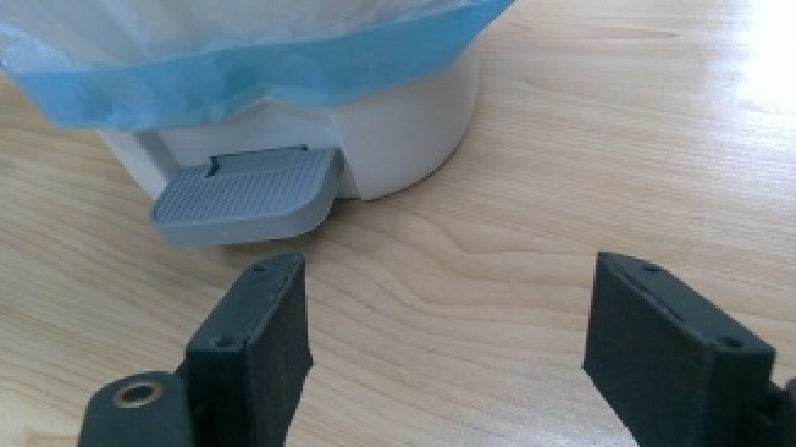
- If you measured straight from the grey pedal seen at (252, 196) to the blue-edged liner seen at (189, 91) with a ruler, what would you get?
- The vector from the grey pedal seen at (252, 196) to the blue-edged liner seen at (189, 91) has a length of 3.9cm.
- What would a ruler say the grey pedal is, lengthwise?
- The true length of the grey pedal, not its pixel size, is 6.6cm.
